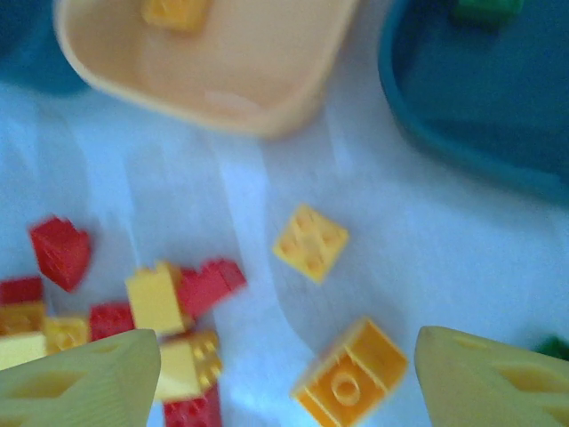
Can you tell how far the yellow lego at pixel x=313, y=242 is from the camera? (in m)

0.186m.

From this photo, how wide is the yellow lego at pixel x=313, y=242? (in m)

0.031m.

